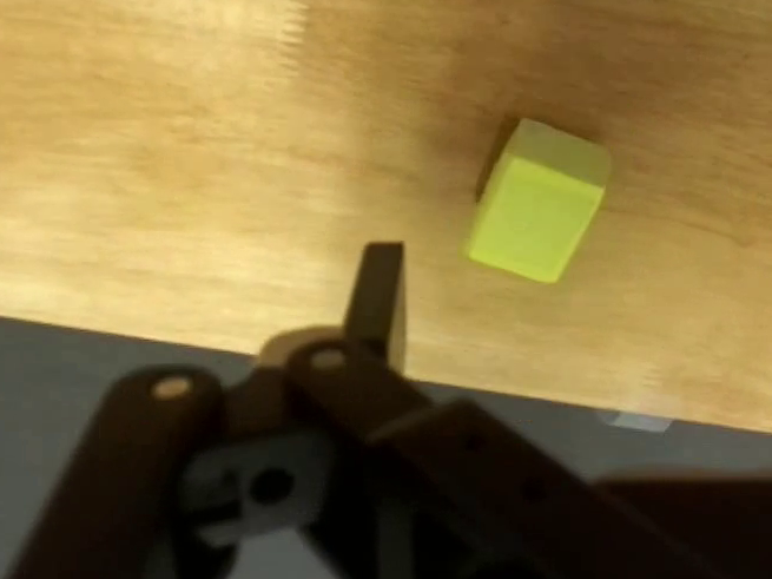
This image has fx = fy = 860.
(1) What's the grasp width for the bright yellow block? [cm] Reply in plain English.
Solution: A grasp on the bright yellow block requires a jaw opening of about 3.0 cm.
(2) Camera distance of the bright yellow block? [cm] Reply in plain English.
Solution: The bright yellow block is at a depth of 23.0 cm.
